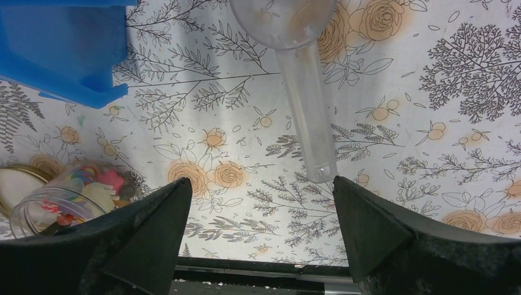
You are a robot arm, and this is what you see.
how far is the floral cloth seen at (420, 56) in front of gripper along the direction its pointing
8.6 centimetres
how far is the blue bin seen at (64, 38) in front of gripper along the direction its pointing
4.9 centimetres
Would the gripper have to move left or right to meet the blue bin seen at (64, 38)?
left
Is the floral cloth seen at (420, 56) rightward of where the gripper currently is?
yep
